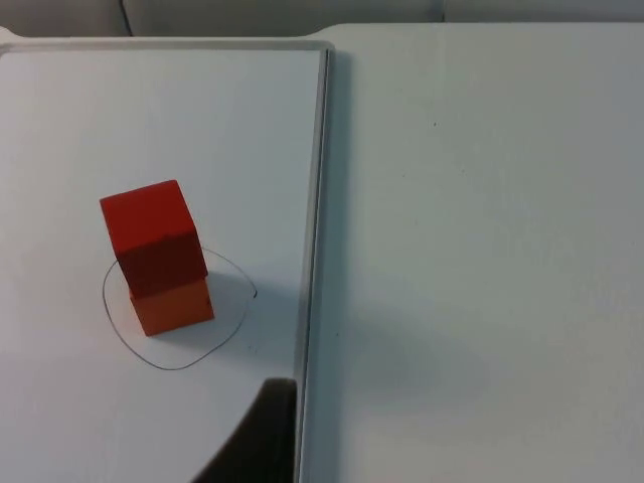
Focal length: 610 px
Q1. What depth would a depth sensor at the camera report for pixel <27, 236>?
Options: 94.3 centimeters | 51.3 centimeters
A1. 51.3 centimeters

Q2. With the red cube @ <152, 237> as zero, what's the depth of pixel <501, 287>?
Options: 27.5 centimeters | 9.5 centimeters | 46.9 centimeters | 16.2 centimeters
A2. 9.5 centimeters

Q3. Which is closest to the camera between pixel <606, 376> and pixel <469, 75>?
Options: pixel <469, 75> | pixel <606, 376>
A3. pixel <606, 376>

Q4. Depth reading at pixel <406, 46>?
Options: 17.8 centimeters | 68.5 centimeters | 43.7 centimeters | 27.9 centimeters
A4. 68.5 centimeters

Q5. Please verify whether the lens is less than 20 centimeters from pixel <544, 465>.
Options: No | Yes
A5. No

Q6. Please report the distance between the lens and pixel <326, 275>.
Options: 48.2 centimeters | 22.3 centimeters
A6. 48.2 centimeters

